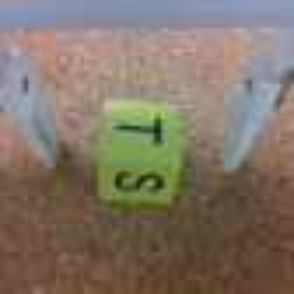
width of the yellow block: 33 millimeters
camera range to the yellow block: 150 millimeters
